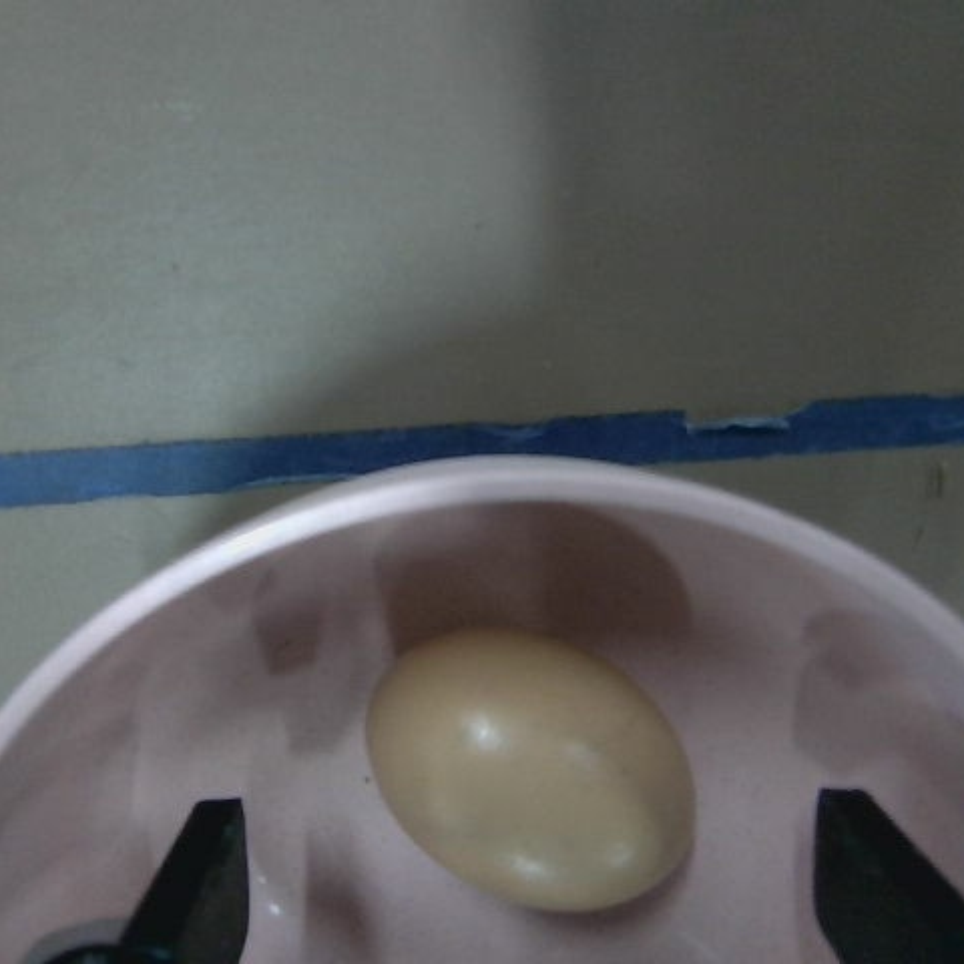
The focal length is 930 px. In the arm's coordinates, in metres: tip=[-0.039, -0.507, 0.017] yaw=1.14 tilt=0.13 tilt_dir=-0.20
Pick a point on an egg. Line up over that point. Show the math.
Egg: pixel (531, 768)
Where the gripper would land: (523, 819)
Error right in the image ≈ 0.000 m
Error up in the image ≈ 0.017 m
Image right, in the arm's axes = (cos(yaw), sin(yaw)) = (cos(1.14), sin(1.14)) = (0.418, 0.909)
Image up, in the arm's axes = (-sin(yaw), cos(yaw)) = (-0.909, 0.418)
Move = error right × image right + error up × image up = 0.000 × (0.418, 0.909) + 0.017 × (-0.909, 0.418) = (-0.015, 0.007) m
New position = tip + move = (-0.039, -0.507) + (-0.015, 0.007) = (-0.054, -0.500) m
Length of the move = √((-0.015)² + 0.007²) = 0.017 m
Lined up to begin with (within 0.02 m)? 0.017 < 0.02, so yes
